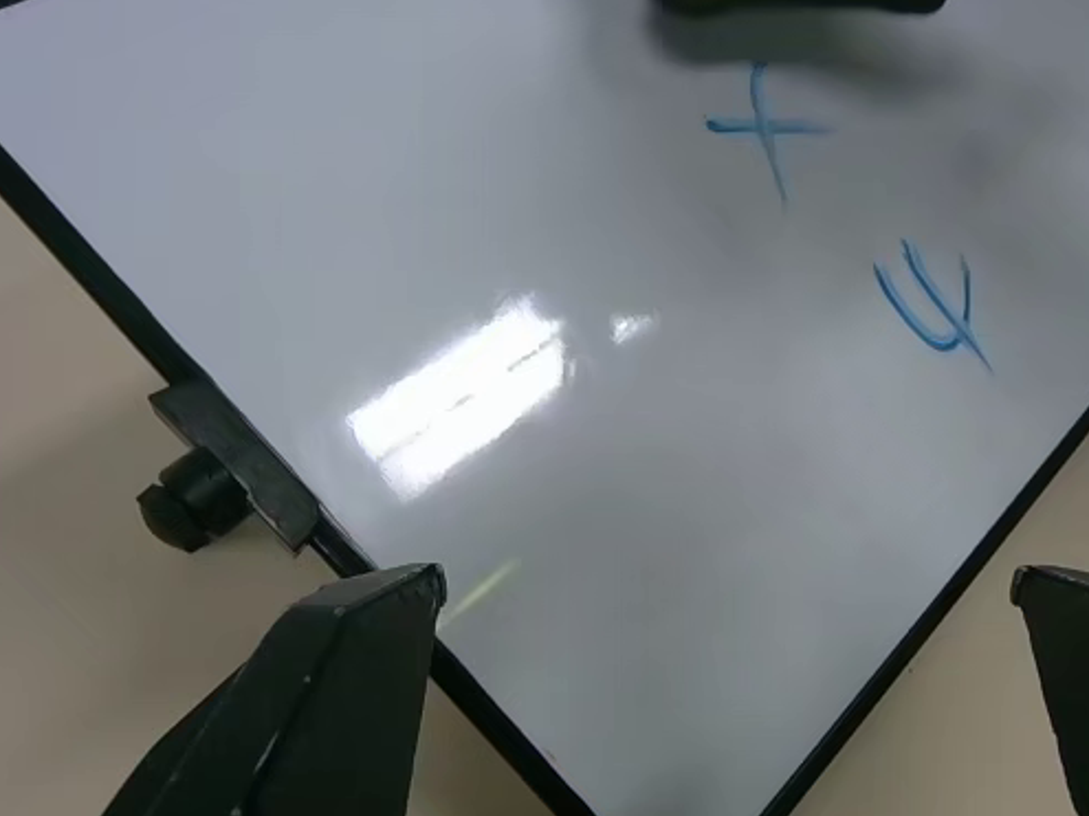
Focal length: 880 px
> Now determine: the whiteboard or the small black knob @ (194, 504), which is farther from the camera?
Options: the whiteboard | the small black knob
the whiteboard
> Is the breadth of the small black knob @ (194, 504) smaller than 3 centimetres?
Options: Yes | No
Yes
